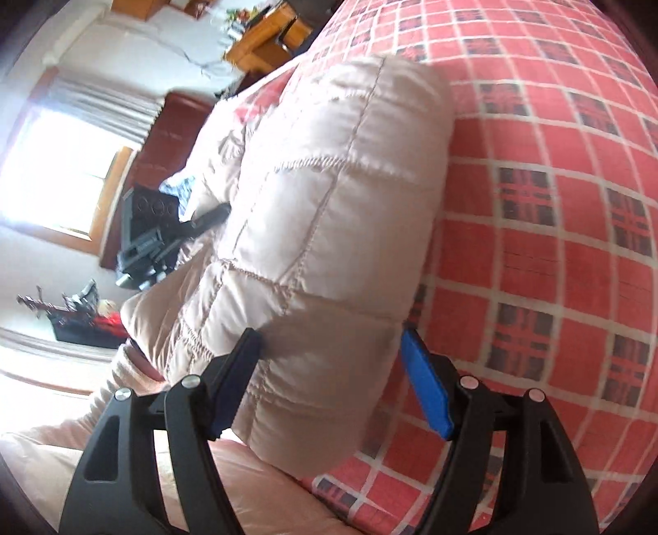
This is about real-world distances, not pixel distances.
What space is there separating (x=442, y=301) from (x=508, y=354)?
6.6 centimetres

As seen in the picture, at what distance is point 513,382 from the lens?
12.8 centimetres

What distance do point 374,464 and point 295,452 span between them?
0.334 ft

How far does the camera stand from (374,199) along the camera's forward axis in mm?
128

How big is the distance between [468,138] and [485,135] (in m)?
0.018

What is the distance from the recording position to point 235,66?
2.205 m

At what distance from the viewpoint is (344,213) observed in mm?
129

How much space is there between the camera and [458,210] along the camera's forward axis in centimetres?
18.2

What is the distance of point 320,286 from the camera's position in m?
0.127

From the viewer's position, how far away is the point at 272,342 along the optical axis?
12.4 cm

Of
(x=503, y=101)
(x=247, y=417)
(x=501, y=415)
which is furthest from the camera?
(x=503, y=101)

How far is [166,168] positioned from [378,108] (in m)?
2.584

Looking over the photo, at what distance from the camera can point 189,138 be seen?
2.006 m

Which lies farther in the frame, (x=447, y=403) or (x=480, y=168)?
(x=480, y=168)

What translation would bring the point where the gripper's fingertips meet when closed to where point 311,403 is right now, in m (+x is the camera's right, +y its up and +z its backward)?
(-0.011, -0.035, 0.008)

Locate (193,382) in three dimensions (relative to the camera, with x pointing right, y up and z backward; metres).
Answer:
(-0.047, -0.039, -0.072)

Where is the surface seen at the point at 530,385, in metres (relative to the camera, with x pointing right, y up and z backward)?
(0.137, -0.079, -0.119)

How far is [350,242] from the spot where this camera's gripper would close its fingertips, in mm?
51

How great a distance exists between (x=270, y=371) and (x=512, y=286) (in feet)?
0.550

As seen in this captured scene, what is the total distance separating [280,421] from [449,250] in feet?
0.553

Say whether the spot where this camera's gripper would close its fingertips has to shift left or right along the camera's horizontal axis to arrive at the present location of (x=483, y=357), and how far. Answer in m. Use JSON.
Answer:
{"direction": "right", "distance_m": 0.107}

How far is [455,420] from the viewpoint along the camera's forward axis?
0.198 feet

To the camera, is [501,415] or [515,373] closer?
[501,415]

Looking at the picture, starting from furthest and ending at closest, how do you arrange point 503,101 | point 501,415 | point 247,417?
point 503,101 → point 247,417 → point 501,415

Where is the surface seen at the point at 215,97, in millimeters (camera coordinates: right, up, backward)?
(-1352, 2026, -2239)

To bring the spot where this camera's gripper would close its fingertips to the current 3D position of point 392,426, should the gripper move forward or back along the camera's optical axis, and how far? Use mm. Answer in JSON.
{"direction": "forward", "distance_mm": 44}

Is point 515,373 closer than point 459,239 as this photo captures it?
Yes
